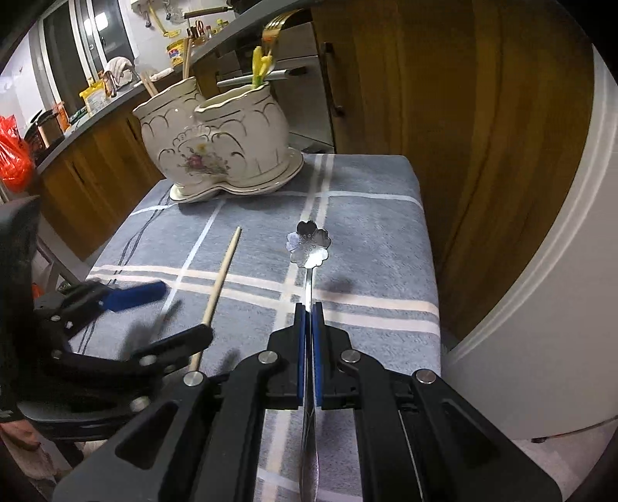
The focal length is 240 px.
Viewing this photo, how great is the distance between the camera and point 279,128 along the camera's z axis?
0.208 m

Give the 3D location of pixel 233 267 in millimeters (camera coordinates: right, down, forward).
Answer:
(-63, 12, 200)

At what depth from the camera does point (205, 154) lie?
0.694ft

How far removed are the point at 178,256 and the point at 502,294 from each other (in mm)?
473

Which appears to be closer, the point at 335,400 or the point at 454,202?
the point at 335,400

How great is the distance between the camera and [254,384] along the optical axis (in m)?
0.065

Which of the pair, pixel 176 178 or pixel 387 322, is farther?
pixel 176 178

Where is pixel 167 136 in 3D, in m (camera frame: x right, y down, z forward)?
(-0.144, -0.122, 0.195)

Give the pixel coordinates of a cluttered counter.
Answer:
(77, 116)

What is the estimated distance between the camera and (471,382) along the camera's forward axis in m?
0.274

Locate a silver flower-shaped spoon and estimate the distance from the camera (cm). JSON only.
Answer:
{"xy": [309, 245], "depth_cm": 14.2}

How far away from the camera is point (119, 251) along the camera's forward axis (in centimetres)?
25.9

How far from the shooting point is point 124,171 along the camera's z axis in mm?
983

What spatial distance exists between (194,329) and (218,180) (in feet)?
0.622

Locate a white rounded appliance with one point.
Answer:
(541,309)

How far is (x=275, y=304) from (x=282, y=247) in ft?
0.183

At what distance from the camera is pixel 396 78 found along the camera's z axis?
9.98 inches

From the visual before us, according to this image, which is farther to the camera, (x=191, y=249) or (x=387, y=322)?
(x=191, y=249)

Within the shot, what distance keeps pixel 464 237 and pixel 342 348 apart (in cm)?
34.4

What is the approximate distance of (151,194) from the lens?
348 mm

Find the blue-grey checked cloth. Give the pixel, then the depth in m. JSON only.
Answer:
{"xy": [371, 216], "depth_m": 0.207}
